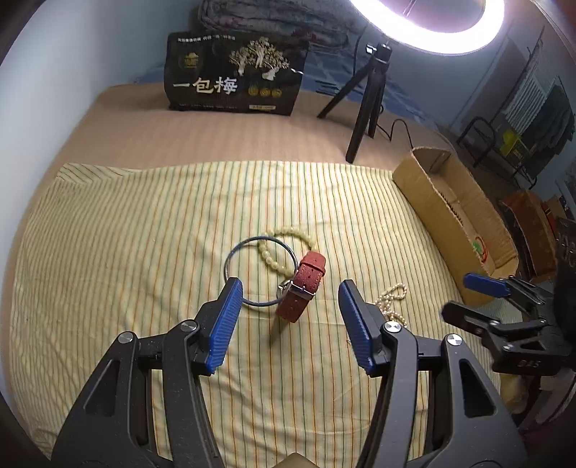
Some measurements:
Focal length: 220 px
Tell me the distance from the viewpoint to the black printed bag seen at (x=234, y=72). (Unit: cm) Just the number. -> 29
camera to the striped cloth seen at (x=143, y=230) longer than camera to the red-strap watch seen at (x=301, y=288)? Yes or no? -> yes
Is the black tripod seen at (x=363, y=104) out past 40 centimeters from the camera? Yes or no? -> no
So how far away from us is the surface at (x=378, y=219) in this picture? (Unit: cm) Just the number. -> 28
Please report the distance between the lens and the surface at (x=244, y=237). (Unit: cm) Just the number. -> 23
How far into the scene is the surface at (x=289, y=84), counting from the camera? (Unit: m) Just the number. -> 0.32
